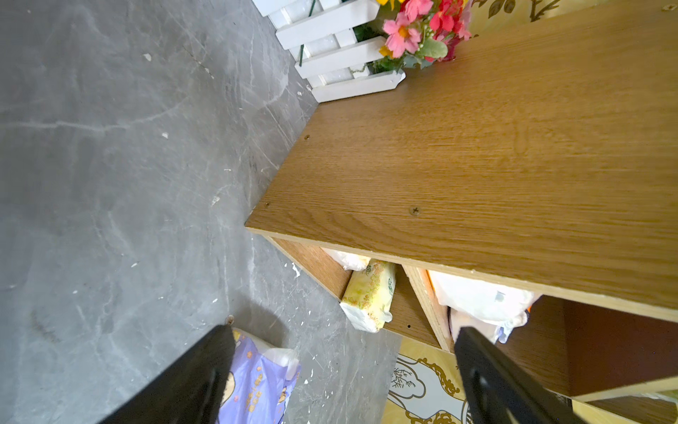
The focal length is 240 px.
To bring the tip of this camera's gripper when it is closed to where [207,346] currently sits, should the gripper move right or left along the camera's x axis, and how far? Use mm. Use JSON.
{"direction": "left", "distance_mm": 45}

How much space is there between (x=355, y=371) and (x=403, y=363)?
0.372 metres

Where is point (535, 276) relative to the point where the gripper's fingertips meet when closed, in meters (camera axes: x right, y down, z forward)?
(0.099, -0.017, 0.025)

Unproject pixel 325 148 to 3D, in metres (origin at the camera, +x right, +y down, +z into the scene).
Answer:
(-0.017, -0.059, 0.263)

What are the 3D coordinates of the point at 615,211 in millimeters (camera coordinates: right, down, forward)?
(142, 3, 122)

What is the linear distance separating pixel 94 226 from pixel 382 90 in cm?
28.3

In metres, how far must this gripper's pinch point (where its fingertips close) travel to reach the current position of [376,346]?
0.559

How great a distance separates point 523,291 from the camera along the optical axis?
0.494 ft

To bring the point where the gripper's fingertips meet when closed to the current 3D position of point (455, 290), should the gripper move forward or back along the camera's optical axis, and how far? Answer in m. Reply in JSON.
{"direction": "forward", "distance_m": 0.084}

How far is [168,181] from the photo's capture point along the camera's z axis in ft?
0.602

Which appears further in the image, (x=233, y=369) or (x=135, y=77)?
(x=233, y=369)

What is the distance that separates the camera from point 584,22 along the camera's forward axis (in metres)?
0.209

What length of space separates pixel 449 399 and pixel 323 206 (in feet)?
2.529

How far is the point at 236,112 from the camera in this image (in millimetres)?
228

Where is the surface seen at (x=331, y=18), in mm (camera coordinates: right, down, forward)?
(-9, -168, 226)

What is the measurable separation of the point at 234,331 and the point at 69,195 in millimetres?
157

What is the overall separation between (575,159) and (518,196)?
39mm

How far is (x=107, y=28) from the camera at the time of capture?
0.150 m

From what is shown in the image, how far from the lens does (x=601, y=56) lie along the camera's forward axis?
18.1 centimetres

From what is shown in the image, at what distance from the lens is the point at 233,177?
0.229 meters

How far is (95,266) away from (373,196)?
0.639ft

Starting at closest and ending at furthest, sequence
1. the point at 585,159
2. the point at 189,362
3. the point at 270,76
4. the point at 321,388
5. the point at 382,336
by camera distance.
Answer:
the point at 189,362 < the point at 585,159 < the point at 270,76 < the point at 321,388 < the point at 382,336

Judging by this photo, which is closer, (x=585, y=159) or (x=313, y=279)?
(x=585, y=159)

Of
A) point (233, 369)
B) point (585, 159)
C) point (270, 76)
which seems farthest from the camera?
point (270, 76)

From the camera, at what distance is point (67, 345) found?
145mm

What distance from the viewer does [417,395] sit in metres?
0.707
